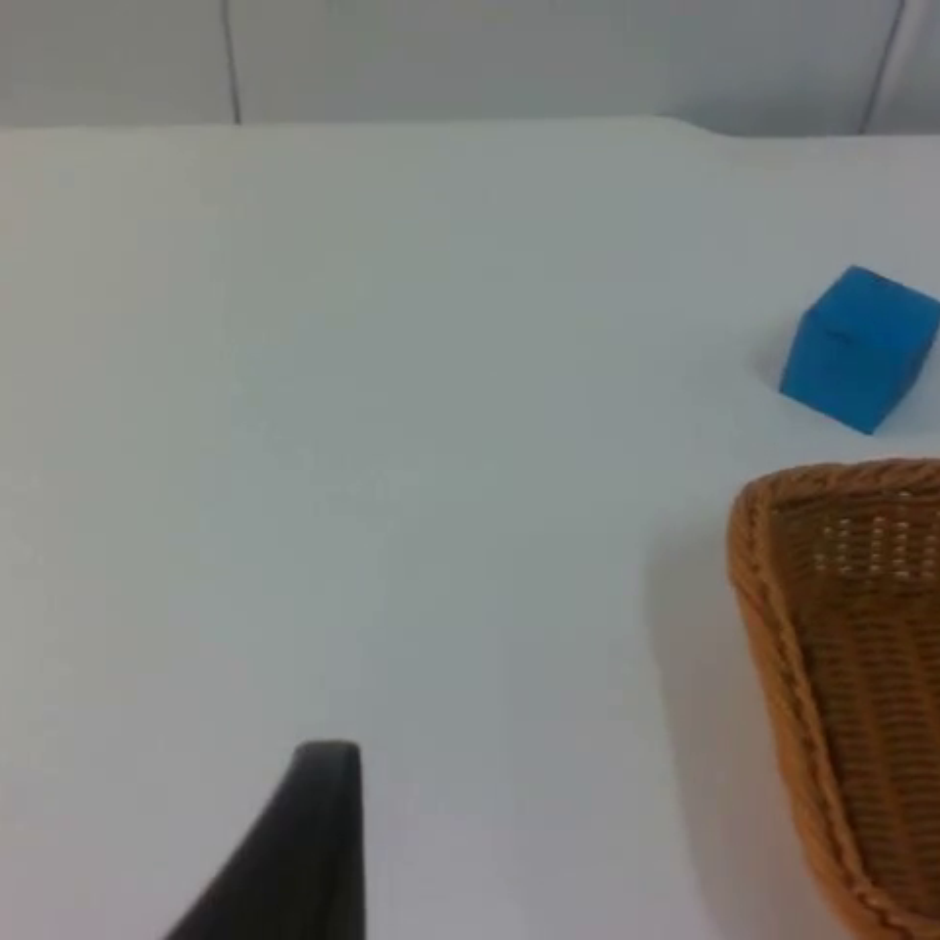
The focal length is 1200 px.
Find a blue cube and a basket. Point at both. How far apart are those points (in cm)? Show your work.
Blue cube: pixel (862, 347), depth ≈ 53.8 cm
Basket: pixel (888, 668), depth ≈ 46.5 cm
Difference across the image ≈ 13.3 cm
Depth difference = 53.8 − 46.5 = 7.3 cm
Distance = √(difference across the image² + depth difference²) = √(13.3² + 7.3²) = 15.2 cm
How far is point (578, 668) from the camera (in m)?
0.480
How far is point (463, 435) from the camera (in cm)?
57.0
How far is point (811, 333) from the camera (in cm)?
55.2
